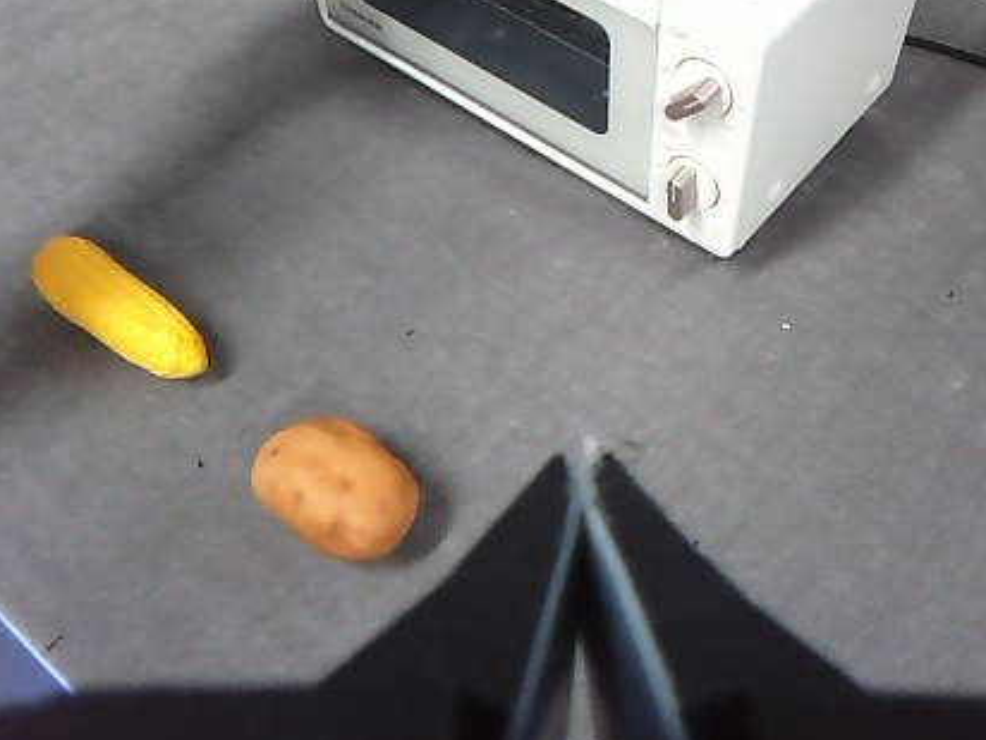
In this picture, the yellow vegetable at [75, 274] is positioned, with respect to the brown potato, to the left.
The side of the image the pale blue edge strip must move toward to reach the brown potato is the right.
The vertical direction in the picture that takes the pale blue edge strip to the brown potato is up.
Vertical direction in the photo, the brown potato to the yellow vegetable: up.
